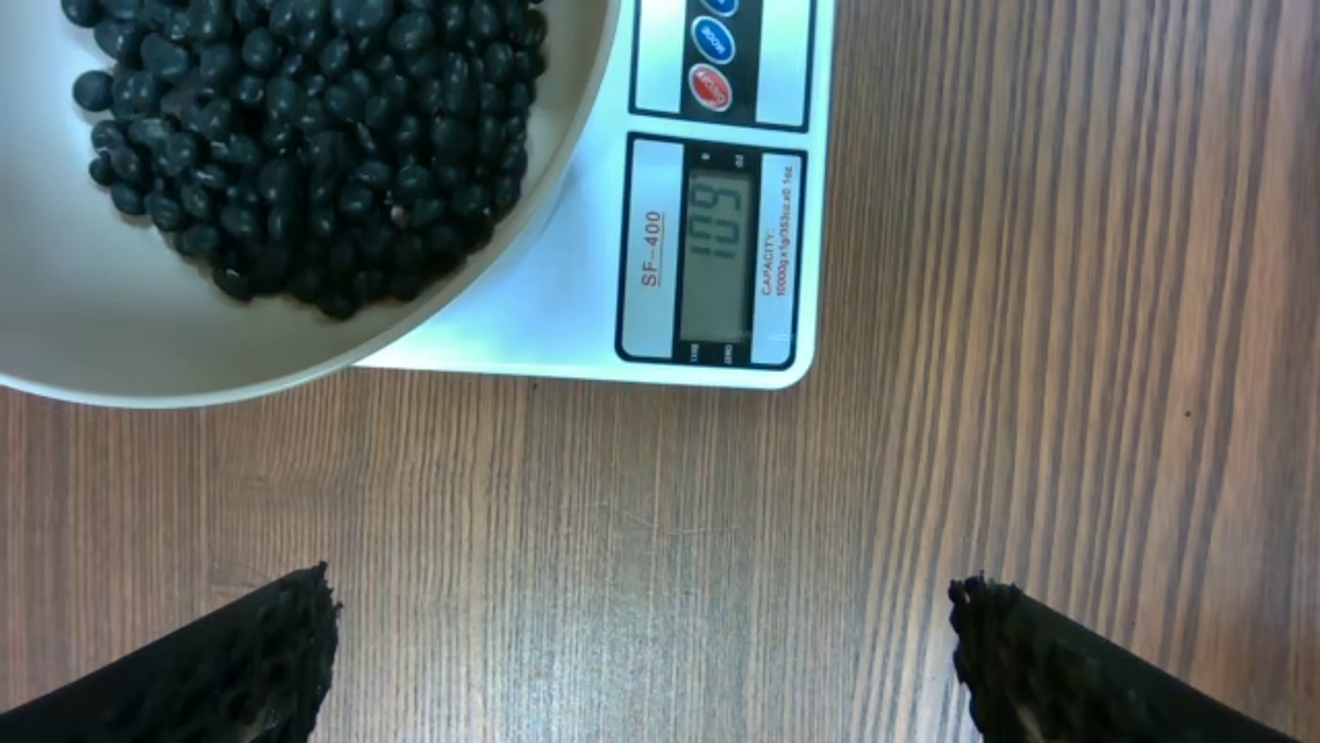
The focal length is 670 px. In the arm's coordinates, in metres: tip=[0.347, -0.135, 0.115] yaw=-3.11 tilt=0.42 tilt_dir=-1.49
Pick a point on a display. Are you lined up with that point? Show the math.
Display: pixel (716, 261)
Spot straight below the gripper: (666, 463)
Gap right in the picture ~ 0.014 m
Gap up in the picture ~ 0.064 m
Picture right, in the arm's axes = (cos(yaw), sin(yaw)) = (cos(-3.11), sin(-3.11)) = (-1.000, -0.032)
Picture up, in the arm's axes = (-sin(yaw), cos(yaw)) = (0.032, -1.000)
Move = gap right * picture right + gap up * picture up = 0.014 * (-1.000, -0.032) + 0.064 * (0.032, -1.000) = (-0.012, -0.064) m
Target = tip + move = (0.347, -0.135) + (-0.012, -0.064) = (0.335, -0.199) m
Distance to move = sqrt((-0.012)**2 + (-0.064)**2) = 0.065 m
Lined up (within 0.02 m)? 0.065 >= 0.02, so no
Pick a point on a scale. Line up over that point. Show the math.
Scale: pixel (656, 289)
Spot straight below the gripper: (666, 463)
Gap right in the picture ~ -0.003 m
Gap up in the picture ~ 0.055 m
Picture right, in the arm's axes = (cos(yaw), sin(yaw)) = (cos(-3.11), sin(-3.11)) = (-1.000, -0.032)
Picture up, in the arm's axes = (-sin(yaw), cos(yaw)) = (0.032, -1.000)
Move = gap right * picture right + gap up * picture up = -0.003 * (-1.000, -0.032) + 0.055 * (0.032, -1.000) = (0.005, -0.055) m
Target = tip + move = (0.347, -0.135) + (0.005, -0.055) = (0.352, -0.190) m
Distance to move = sqrt(0.005**2 + (-0.055)**2) = 0.055 m
Lined up already (within 0.02 m)? 0.055 >= 0.02, so no
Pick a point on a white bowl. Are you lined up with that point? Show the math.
White bowl: pixel (126, 337)
Spot straight below the gripper: (666, 463)
Gap right in the picture ~ -0.118 m
Gap up in the picture ~ 0.038 m
Picture right, in the arm's axes = (cos(yaw), sin(yaw)) = (cos(-3.11), sin(-3.11)) = (-1.000, -0.032)
Picture up, in the arm's axes = (-sin(yaw), cos(yaw)) = (0.032, -1.000)
Move = gap right * picture right + gap up * picture up = -0.118 * (-1.000, -0.032) + 0.038 * (0.032, -1.000) = (0.119, -0.034) m
Target = tip + move = (0.347, -0.135) + (0.119, -0.034) = (0.466, -0.169) m
Distance to move = sqrt(0.119**2 + (-0.034)**2) = 0.124 m
Lined up (within 0.02 m)? 0.124 >= 0.02, so no
